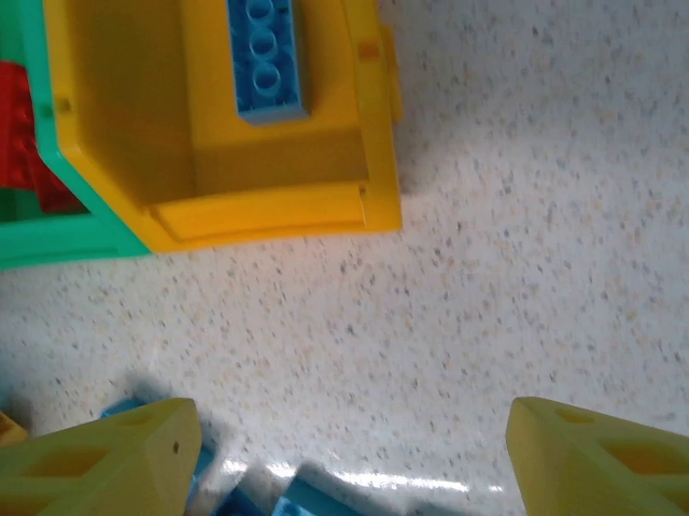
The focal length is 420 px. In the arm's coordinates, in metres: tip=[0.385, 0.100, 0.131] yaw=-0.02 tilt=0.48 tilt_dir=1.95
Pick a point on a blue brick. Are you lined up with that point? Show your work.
Blue brick: at (266, 34)
Where the gripper would land: (399, 325)
Error right in the picture ≈ -0.057 m
Error up in the picture ≈ 0.137 m
Picture right, in the arm's axes = (cos(yaw), sin(yaw)) = (cos(-0.02), sin(-0.02)) = (1.000, -0.020)
Picture up, in the arm's axes = (-sin(yaw), cos(yaw)) = (0.020, 1.000)
Move = error right * picture right + error up * picture up = -0.057 * (1.000, -0.020) + 0.137 * (0.020, 1.000) = (-0.054, 0.138) m
Target = tip + move = (0.385, 0.100) + (-0.054, 0.138) = (0.331, 0.238) m
Length of the move = sqrt((-0.054)^2 + 0.138^2) = 0.148 m
Lined up (within 0.02 m)? 0.148 >= 0.02, so no
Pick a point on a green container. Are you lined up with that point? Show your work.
Green container: at (37, 237)
Where the gripper would land: (399, 325)
Error right in the picture ≈ -0.172 m
Error up in the picture ≈ 0.047 m
Picture right, in the arm's axes = (cos(yaw), sin(yaw)) = (cos(-0.02), sin(-0.02)) = (1.000, -0.020)
Picture up, in the arm's axes = (-sin(yaw), cos(yaw)) = (0.020, 1.000)
Move = error right * picture right + error up * picture up = -0.172 * (1.000, -0.020) + 0.047 * (0.020, 1.000) = (-0.171, 0.050) m
Target = tip + move = (0.385, 0.100) + (-0.171, 0.050) = (0.214, 0.150) m
Length of the move = sqrt((-0.171)^2 + 0.050^2) = 0.178 m
Lined up (within 0.02 m)? 0.178 >= 0.02, so no
